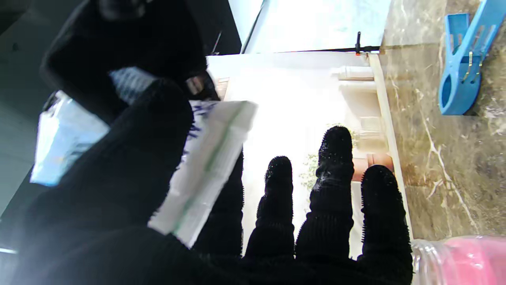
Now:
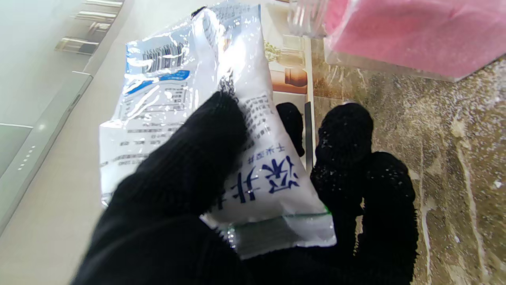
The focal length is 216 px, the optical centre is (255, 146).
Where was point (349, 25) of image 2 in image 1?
out of view
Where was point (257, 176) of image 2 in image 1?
out of view
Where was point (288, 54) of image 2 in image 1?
[368, 138]
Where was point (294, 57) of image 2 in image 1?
[375, 141]
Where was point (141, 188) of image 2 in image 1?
on the gripper
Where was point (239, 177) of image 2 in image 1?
out of view
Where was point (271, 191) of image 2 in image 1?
out of view
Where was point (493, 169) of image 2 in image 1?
out of view
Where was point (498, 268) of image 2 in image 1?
out of view
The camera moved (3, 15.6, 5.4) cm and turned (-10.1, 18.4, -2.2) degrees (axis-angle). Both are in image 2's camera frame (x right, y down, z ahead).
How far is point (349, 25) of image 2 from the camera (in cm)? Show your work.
Match in image 1: out of view, so can't triangulate
Depth by eye ≈ 12.3 cm
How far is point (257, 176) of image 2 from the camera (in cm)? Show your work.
Match in image 1: out of view, so can't triangulate
Depth by eye ≈ 8.2 cm
